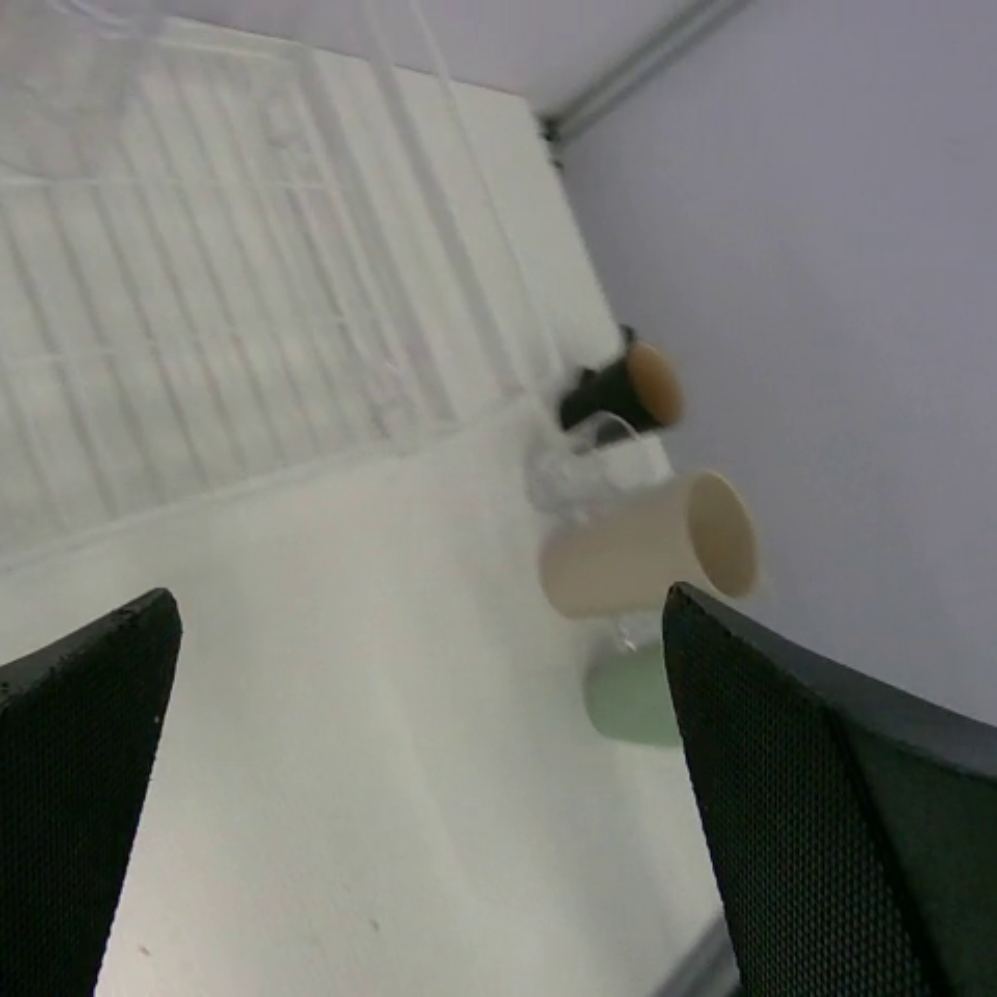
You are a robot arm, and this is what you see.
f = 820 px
(1) Tell me how far the end effector's fingertips are from the rack located at (59, 333). Measure in centimetres. Reply in plain English.
Solution: The distance from the fingertips to the rack located at (59, 333) is 32.5 cm.
(2) side-to-side offset of the beige cup located at (651, 545) from fingertips
Measure in centimetres. Reply in plain English.
Solution: The sideways correction needed to align the end effector with the beige cup located at (651, 545) is 14.2 cm right.
(3) Is the gripper going to be short of the beige cup located at (651, 545) even after moving 10 cm in the direction it points? Answer yes or no.
Solution: Yes
(4) Robot, how far are your fingertips from the mint green cup located at (636, 698) (centimetres)? Reply in plain English.
Solution: Distance from the claw tips to the mint green cup located at (636, 698) is estimated at 42.7 cm.
